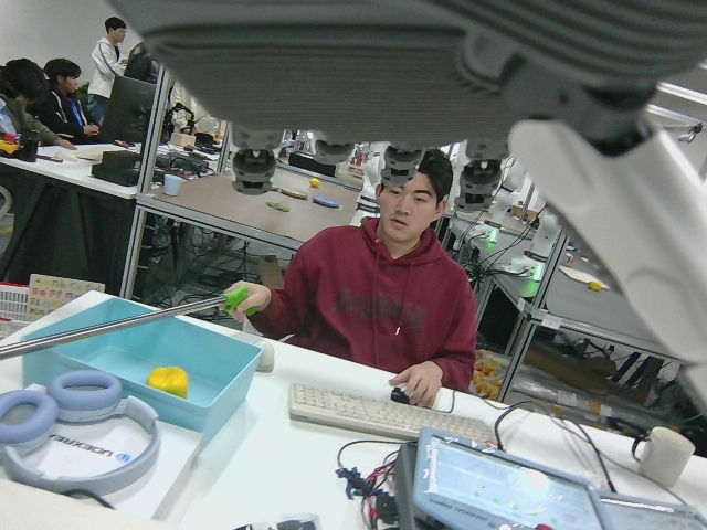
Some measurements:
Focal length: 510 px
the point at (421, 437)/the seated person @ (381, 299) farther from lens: the seated person @ (381, 299)
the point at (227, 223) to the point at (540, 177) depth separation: 213 cm
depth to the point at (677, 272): 8 cm
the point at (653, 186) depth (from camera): 8 cm
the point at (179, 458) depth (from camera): 69 cm
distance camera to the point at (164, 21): 8 cm
